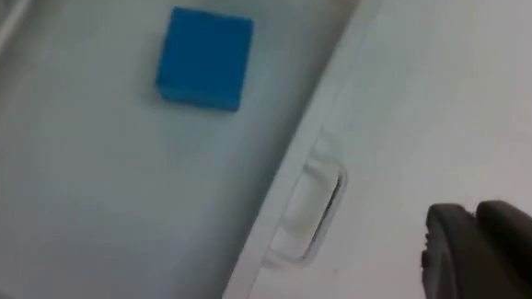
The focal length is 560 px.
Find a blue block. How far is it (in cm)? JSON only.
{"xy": [206, 58], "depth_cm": 32.4}
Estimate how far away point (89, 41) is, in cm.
40.2
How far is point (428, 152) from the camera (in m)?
0.35
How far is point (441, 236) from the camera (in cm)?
10.6
